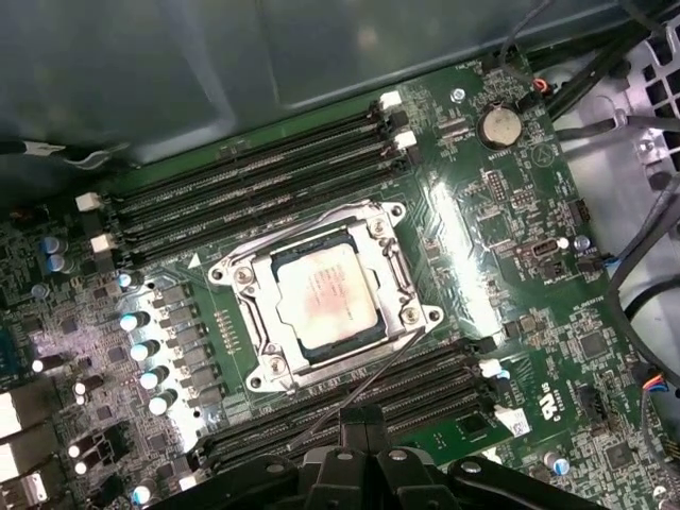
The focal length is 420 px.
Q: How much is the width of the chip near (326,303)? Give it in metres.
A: 0.044 m
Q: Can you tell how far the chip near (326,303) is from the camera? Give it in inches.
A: 7.9 in
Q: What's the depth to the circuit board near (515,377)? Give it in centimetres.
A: 21.5 cm
